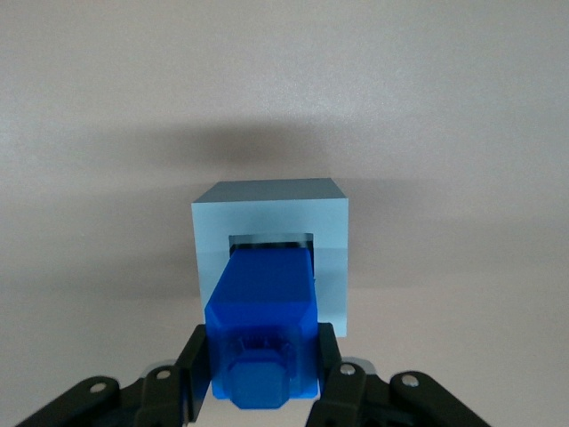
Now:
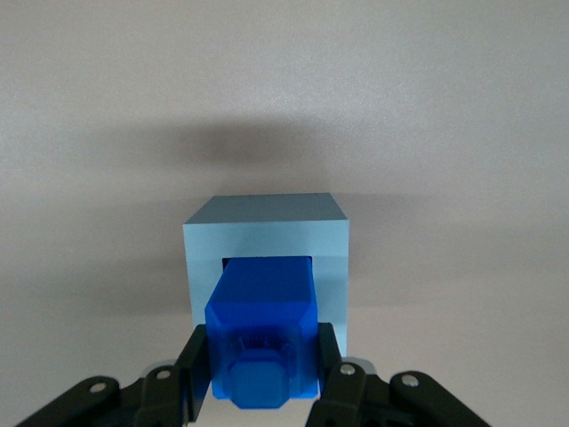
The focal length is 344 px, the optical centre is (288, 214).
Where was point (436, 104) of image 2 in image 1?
[432, 89]
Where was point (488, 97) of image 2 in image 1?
[483, 82]
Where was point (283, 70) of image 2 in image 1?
[284, 58]
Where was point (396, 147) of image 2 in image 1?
[395, 131]
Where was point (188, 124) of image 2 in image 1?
[193, 112]
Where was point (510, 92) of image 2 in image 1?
[504, 76]
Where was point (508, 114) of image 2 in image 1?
[503, 98]
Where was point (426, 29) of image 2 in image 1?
[422, 17]
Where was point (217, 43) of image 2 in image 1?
[221, 33]
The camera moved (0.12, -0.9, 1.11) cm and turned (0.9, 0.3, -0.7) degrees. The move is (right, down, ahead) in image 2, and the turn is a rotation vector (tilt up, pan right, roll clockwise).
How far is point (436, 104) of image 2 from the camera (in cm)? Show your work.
In image 1: (432, 89)
Lens distortion: small
With the camera's turn undone = (432, 89) rotated by (-0.9, -0.3, 0.7) degrees = (431, 97)
Disparity in y = 97 - 104 = -7 px, too small to triangulate
Depth by eye ~ 24.9 cm
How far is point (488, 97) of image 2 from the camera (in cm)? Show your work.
In image 1: (483, 82)
Lens distortion: small
With the camera's turn undone = (483, 82) rotated by (-0.9, -0.3, 0.7) degrees = (481, 91)
Disparity in x = 481 - 488 = -7 px, too small to triangulate
Depth by eye ~ 24.8 cm
